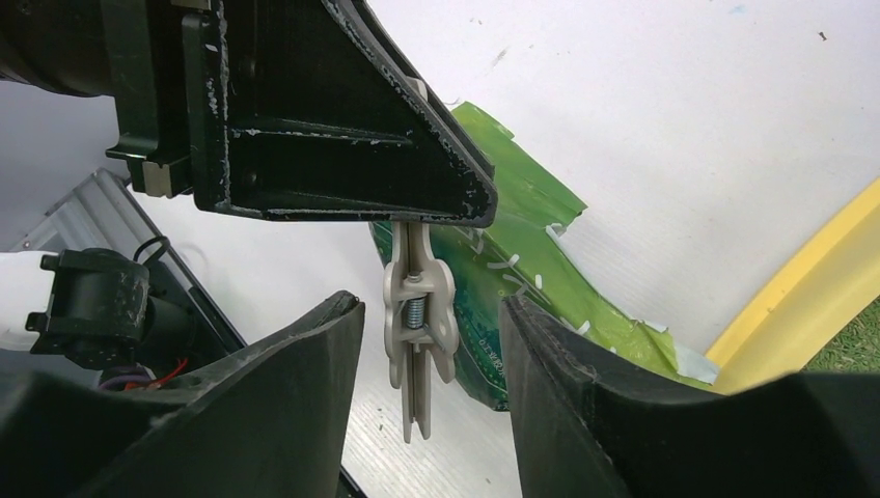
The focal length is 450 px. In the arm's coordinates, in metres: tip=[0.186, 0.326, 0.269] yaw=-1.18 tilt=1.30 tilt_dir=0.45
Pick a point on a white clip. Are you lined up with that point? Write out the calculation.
White clip: at (419, 280)
Where the gripper would land, going straight down: (429, 301)
Gap right in the picture: about -0.001 m
Gap up in the picture: about 0.005 m
Picture right, in the arm's axes = (cos(yaw), sin(yaw)) = (cos(-1.18), sin(-1.18)) = (0.381, -0.925)
Picture up, in the arm's axes = (-sin(yaw), cos(yaw)) = (0.925, 0.381)
Move = gap right * picture right + gap up * picture up = -0.001 * (0.381, -0.925) + 0.005 * (0.925, 0.381) = (0.004, 0.003) m
Goal = tip + move = (0.186, 0.326) + (0.004, 0.003) = (0.190, 0.329) m
Length of the move = sqrt(0.004^2 + 0.003^2) = 0.005 m
Lined up (within 0.02 m)? 0.005 < 0.02, so yes
